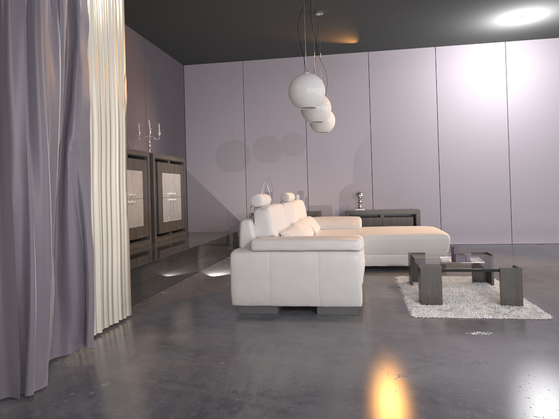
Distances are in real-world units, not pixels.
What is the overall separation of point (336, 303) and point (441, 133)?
15.5ft

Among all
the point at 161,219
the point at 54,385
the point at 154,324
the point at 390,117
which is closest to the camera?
the point at 54,385

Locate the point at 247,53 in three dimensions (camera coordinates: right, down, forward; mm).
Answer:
(-496, -2024, 7384)

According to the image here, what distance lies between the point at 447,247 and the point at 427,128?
113 inches

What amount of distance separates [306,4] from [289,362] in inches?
168

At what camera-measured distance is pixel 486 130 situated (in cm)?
720

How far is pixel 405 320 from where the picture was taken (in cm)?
319

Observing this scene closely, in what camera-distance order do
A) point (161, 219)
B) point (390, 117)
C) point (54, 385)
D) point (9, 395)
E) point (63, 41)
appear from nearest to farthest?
point (9, 395), point (54, 385), point (63, 41), point (161, 219), point (390, 117)

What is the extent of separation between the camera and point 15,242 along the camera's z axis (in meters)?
2.14

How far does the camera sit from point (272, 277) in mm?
3417

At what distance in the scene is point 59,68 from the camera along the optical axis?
2460 mm

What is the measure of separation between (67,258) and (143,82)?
4.33 metres

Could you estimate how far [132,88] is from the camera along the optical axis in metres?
6.15

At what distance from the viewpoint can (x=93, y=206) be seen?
3.01 m

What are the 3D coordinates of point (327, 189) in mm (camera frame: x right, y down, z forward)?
(749, 54, 7580)

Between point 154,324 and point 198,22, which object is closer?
point 154,324

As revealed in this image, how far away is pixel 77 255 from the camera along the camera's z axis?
8.61 ft

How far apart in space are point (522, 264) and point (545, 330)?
262 centimetres

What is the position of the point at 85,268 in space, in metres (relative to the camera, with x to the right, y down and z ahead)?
(-1.06, 0.45, 2.64)

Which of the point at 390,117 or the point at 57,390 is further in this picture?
the point at 390,117

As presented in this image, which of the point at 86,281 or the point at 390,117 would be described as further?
the point at 390,117

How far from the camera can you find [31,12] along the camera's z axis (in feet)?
7.42

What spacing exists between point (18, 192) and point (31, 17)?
0.82 m
